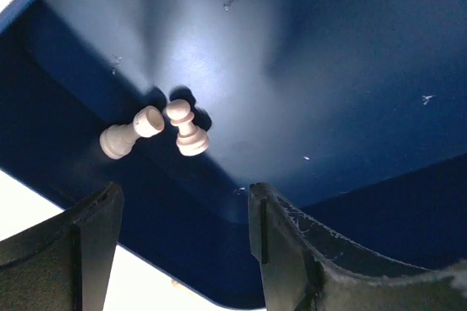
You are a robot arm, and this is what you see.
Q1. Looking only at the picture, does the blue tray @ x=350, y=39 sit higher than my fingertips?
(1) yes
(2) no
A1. 1

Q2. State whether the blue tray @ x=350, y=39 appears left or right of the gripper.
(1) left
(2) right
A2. 2

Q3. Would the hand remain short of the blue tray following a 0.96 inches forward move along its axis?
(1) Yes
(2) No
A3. 1

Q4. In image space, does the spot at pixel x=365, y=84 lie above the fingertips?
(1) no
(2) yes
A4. 2

